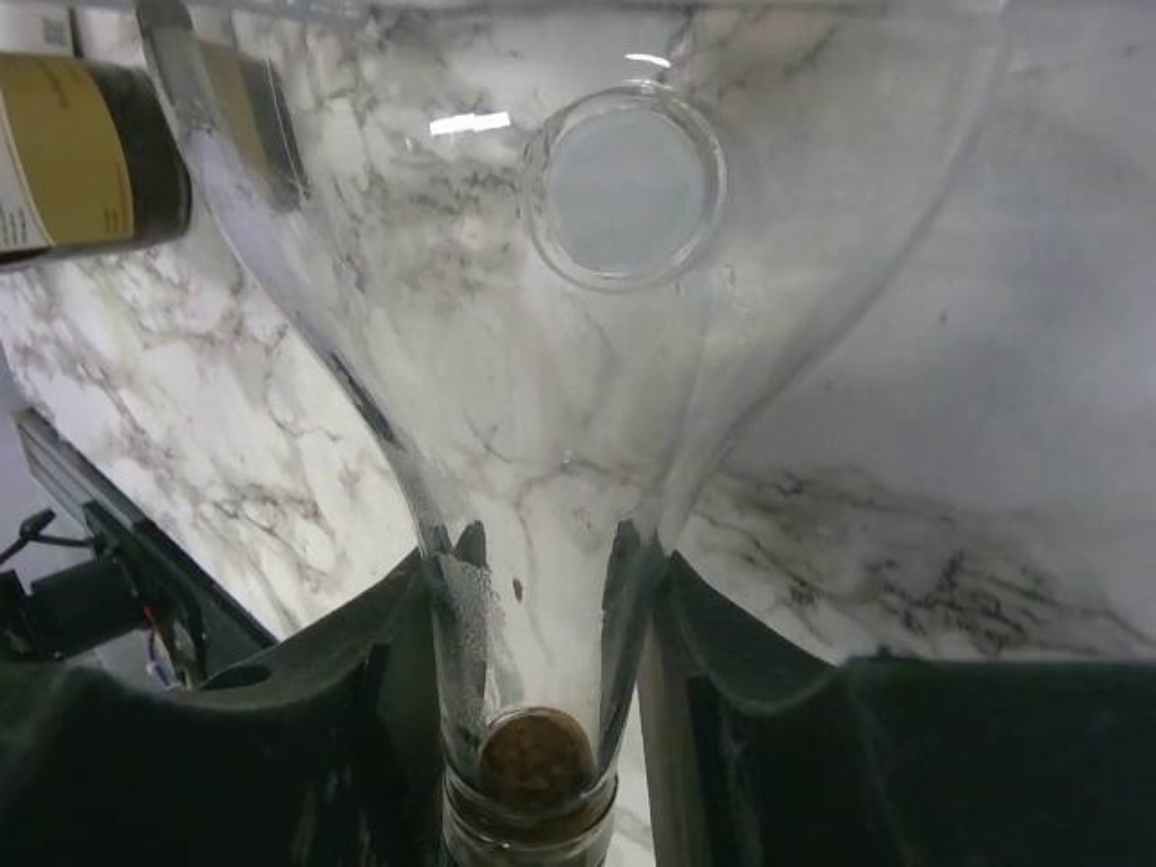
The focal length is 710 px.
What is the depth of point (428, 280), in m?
0.191
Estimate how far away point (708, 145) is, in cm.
13.7
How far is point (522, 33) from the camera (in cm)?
16.0
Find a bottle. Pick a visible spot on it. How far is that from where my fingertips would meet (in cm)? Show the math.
Where the fingertips would meet: at (555, 531), depth ≈ 14.9 cm
Bottle: at (94, 179), depth ≈ 26.0 cm
Ahead = object depth - fingertip depth = 26.0 - 14.9 = 11.1 cm
Right of the fingertips ≈ -17.6 cm
Down from the fingertips ≈ -11.6 cm
Distance = √(ahead² + right² + down²) = √(11.1² + (-17.6)² + (-11.6)²) = 23.8 cm
